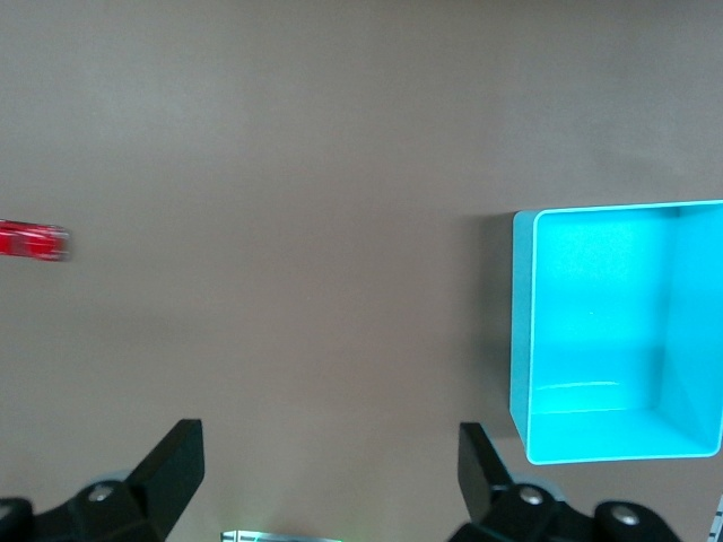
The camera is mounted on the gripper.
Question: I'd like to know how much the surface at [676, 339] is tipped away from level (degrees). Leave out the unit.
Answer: 85

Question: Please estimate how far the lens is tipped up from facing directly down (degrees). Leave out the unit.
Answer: 13

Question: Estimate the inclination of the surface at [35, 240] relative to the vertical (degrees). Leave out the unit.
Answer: 86

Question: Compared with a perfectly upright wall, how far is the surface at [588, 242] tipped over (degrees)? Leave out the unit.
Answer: 90

